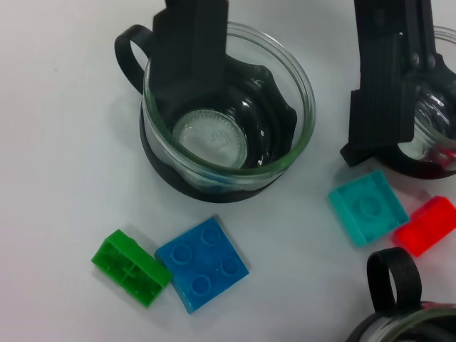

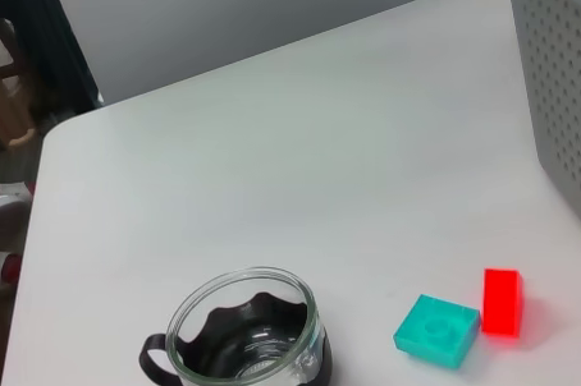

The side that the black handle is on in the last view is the left.
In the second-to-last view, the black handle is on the right.
